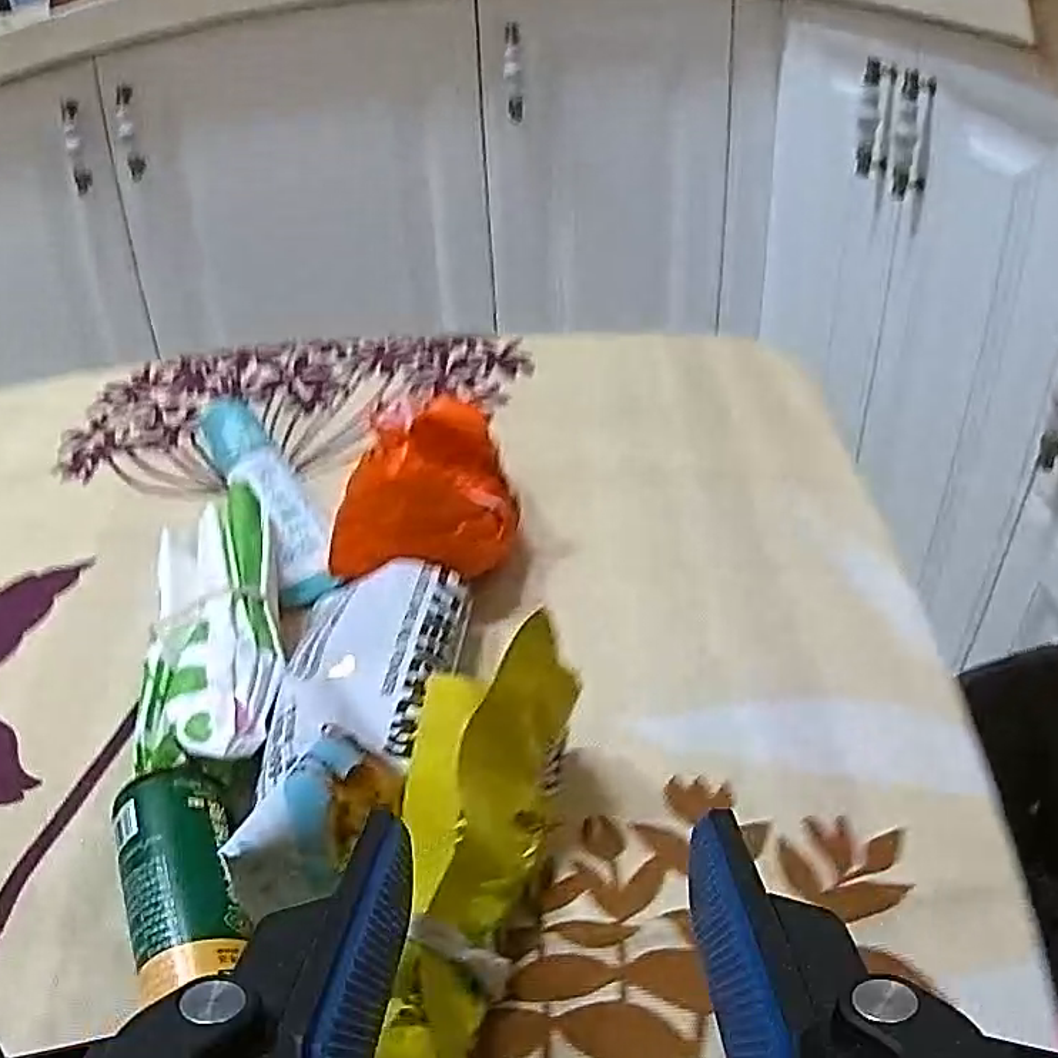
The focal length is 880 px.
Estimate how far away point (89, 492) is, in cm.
25.5
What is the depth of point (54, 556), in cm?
23.2
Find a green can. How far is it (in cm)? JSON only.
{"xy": [188, 930], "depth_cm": 12.4}
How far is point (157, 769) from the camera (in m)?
0.15
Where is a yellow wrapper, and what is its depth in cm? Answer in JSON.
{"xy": [474, 807], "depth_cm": 13.9}
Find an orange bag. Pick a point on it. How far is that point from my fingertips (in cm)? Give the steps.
Where the fingertips would meet: at (561, 858), depth ≈ 12.9 cm
Orange bag: at (425, 492), depth ≈ 19.0 cm
Ahead = object depth - fingertip depth = 19.0 - 12.9 = 6.1 cm
Right of the fingertips ≈ -2.9 cm
Down from the fingertips ≈ -6.3 cm
Distance = sqrt(ahead^2 + right^2 + down^2) = sqrt(6.1^2 + (-2.9)^2 + (-6.3)^2) = 9.2 cm
